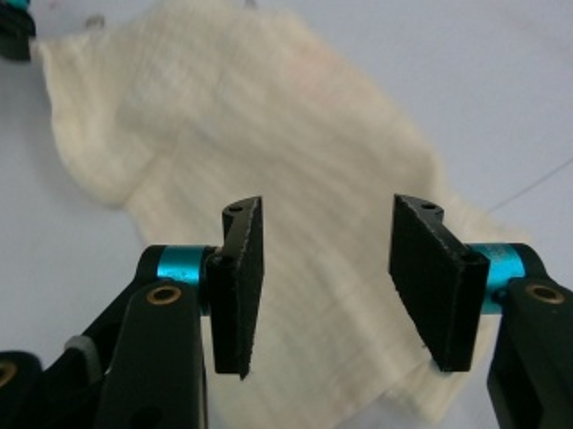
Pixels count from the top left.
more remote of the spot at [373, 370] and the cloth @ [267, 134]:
The cloth @ [267, 134].
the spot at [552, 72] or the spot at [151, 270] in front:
The spot at [151, 270].
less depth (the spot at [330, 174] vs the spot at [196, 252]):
The spot at [196, 252].
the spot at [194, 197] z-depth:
8.6 inches.
